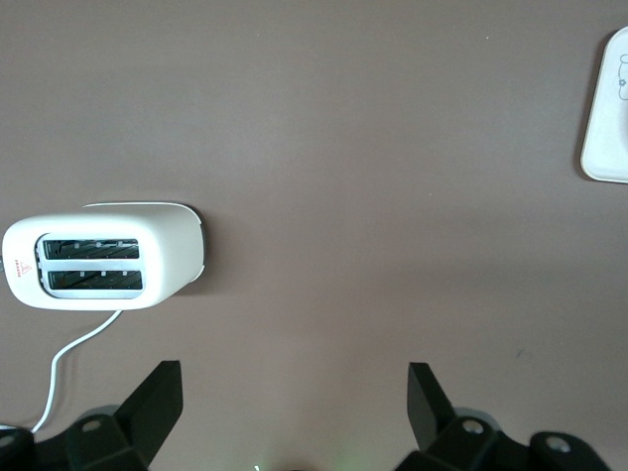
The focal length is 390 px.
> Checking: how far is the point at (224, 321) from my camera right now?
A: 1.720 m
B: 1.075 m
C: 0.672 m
C
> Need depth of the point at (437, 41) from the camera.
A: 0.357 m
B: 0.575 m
B
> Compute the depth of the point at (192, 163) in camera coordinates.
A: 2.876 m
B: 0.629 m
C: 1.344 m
B
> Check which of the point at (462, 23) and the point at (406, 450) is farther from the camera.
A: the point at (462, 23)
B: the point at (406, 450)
B
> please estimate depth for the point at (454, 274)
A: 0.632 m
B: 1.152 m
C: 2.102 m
A
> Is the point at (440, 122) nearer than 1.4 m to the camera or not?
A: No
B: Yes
B
